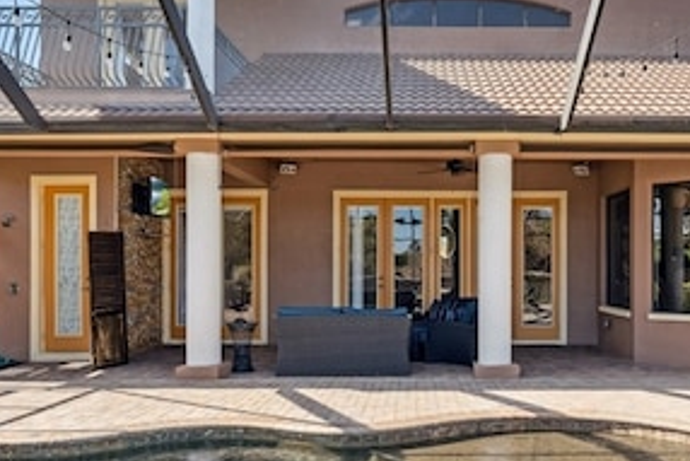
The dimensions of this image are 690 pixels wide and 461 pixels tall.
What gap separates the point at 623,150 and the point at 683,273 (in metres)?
2.07

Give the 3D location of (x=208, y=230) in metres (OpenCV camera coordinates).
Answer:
(-1.76, 0.04, 9.80)

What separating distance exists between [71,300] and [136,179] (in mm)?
2263

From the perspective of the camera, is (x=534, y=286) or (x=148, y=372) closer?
(x=148, y=372)

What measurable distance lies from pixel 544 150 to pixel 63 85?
723 cm

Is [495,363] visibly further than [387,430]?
Yes

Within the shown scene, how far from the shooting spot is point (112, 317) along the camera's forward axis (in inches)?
443

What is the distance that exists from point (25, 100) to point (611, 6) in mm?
10338

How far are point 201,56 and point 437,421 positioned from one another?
6050mm

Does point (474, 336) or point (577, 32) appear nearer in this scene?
point (474, 336)

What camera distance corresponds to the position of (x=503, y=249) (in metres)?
9.31

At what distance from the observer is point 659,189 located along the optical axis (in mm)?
10418

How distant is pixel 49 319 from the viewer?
12.2m

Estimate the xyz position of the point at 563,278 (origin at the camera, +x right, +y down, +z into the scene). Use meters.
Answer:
(4.13, 0.92, 12.78)

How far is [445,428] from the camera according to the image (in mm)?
6730

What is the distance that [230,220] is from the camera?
1356 centimetres

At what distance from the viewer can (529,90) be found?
10205mm

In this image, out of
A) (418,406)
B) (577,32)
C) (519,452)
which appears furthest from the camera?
(577,32)

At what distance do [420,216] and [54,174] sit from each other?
614cm

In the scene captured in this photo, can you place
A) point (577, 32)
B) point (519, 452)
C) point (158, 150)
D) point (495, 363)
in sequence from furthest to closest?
1. point (577, 32)
2. point (158, 150)
3. point (495, 363)
4. point (519, 452)

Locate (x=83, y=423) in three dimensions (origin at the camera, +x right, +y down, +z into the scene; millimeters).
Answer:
(-2525, 1924, 7167)

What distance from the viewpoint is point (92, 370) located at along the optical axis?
1083 centimetres

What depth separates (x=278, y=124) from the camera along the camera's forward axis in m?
9.38
